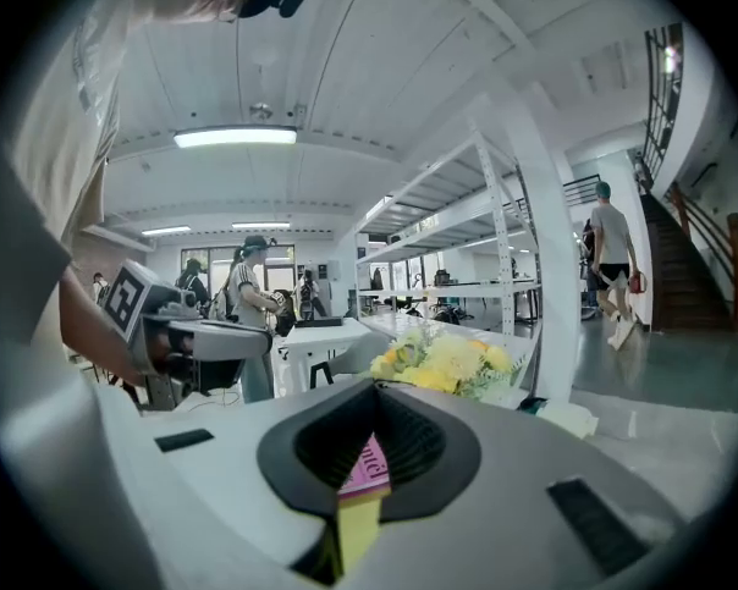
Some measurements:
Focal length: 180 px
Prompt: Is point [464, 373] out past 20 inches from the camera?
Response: Nope.

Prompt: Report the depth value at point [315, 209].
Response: Looks like 355.2 centimetres.

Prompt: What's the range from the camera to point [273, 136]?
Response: Roughly 125.2 centimetres from the viewpoint.

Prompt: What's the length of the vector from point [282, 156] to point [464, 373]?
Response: Approximately 293.7 centimetres.

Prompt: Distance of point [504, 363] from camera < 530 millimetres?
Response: Yep.

